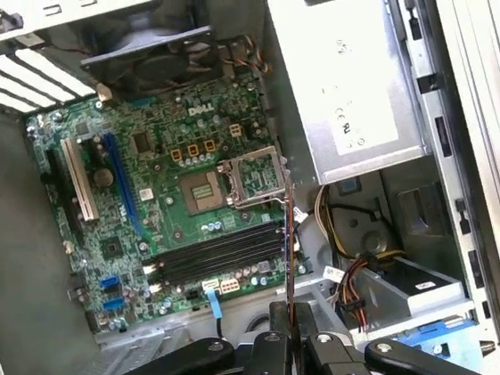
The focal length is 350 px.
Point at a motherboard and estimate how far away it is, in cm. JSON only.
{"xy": [164, 184], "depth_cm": 37.6}
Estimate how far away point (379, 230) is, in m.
0.398
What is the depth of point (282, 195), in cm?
36.8
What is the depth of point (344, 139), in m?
0.238
